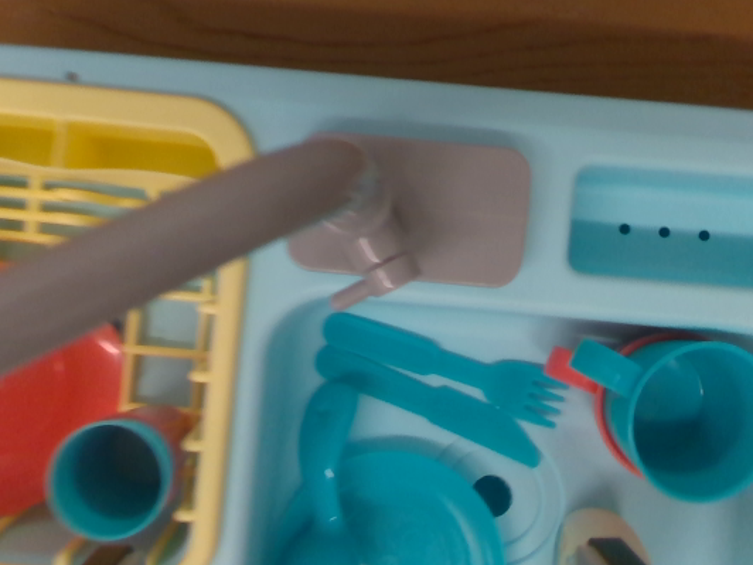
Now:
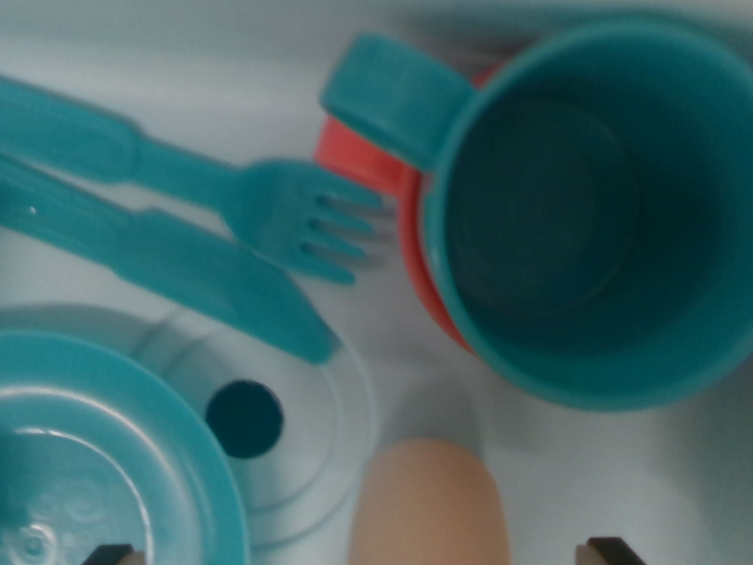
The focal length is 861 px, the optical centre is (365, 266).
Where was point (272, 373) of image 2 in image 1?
[506, 471]
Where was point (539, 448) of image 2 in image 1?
[651, 511]
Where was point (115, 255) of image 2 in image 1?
[427, 411]
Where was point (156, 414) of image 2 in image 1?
[453, 494]
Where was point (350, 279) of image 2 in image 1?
[552, 425]
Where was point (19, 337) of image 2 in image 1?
[384, 455]
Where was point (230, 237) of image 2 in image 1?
[487, 401]
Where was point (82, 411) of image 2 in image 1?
[414, 493]
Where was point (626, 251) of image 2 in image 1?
[698, 415]
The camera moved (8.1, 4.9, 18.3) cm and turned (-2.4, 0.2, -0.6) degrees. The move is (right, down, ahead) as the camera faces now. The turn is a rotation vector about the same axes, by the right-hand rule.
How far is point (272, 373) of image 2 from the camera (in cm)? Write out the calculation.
In image 1: (506, 471)
Lens distortion: small
Without the rotation = (506, 471) rotated by (2.4, -0.2, 0.6) degrees = (500, 435)
Shift in x = 500 − 272 = 228 px
Pixels from centre = 500 − 365 = 135 px
Depth = (focal length × move right − pixels from centre × move ahead) ÷ shift = (861 × 8.1 − 135 × 18.3) ÷ 228 = (6974.1 − 2470.5) ÷ 228 = 4503.6 ÷ 228 = 19.8 cm
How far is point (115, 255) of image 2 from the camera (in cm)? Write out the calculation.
In image 1: (427, 411)
Lens distortion: small
Without the rotation = (427, 411) rotated by (2.4, -0.2, 0.6) degrees = (422, 375)
Shift in x = 422 − 115 = 307 px
Pixels from centre = 422 − 365 = 57 px
Depth = (focal length × move right − pixels from centre × move ahead) ÷ shift = (861 × 8.1 − 57 × 18.3) ÷ 307 = (6974.1 − 1043.1) ÷ 307 = 5931 ÷ 307 = 19.3 cm
